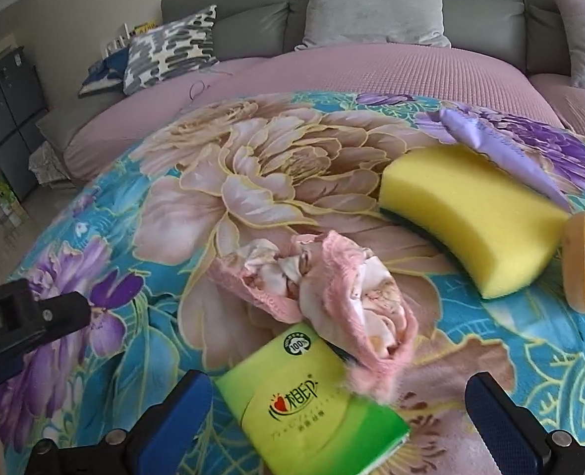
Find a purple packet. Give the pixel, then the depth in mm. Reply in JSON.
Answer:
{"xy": [494, 146], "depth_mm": 132}

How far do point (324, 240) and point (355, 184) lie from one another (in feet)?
0.339

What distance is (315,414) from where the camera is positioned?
90mm

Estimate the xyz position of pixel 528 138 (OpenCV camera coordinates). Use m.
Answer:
(0.225, -0.111, 0.225)

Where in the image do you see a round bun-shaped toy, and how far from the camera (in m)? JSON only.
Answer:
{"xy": [580, 267], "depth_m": 0.085}

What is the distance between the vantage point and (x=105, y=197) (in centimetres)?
29.6

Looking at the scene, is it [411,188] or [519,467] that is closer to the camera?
[519,467]

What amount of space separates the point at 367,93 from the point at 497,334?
1.122ft

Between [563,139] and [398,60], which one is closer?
[563,139]

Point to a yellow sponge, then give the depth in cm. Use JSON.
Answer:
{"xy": [474, 221], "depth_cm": 11.9}

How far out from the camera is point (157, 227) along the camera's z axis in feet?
0.738

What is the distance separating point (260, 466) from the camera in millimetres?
95

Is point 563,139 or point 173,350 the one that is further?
point 563,139

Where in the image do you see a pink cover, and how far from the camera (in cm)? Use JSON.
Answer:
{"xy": [380, 72], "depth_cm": 43.2}

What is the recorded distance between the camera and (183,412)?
0.083 metres

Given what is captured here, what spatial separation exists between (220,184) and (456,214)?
181mm

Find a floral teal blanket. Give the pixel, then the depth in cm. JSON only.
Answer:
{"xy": [578, 354], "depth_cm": 8.7}

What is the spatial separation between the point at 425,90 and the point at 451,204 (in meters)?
0.314

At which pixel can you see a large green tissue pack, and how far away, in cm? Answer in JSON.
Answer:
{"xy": [316, 419], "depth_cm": 8.8}

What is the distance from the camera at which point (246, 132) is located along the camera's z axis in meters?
0.310

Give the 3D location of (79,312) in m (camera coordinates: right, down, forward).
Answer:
(-0.109, 0.032, 0.124)

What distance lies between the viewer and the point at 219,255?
0.621 ft

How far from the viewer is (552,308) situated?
0.108 metres
